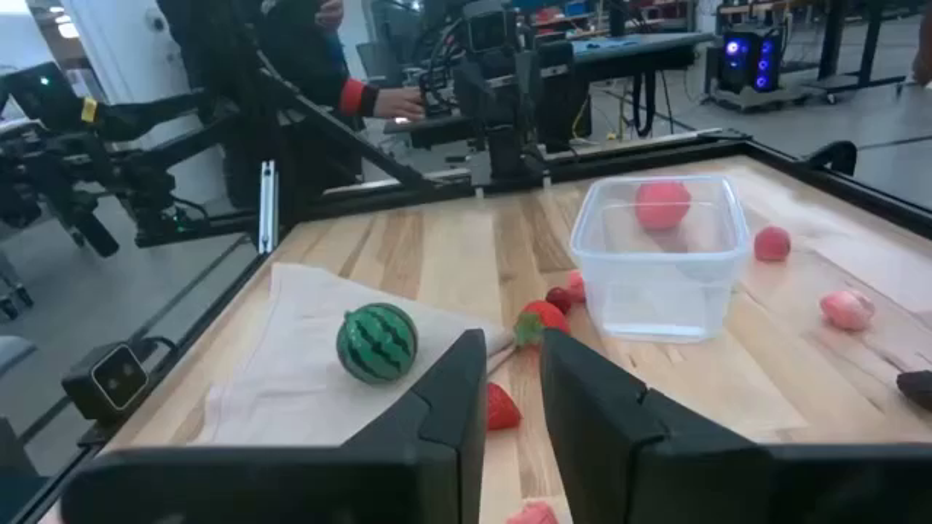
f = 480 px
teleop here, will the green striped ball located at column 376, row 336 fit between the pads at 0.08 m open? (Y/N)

Y

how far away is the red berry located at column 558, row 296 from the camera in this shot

Depth: 0.426 m.

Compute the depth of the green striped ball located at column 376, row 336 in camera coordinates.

0.350 m, roughly.

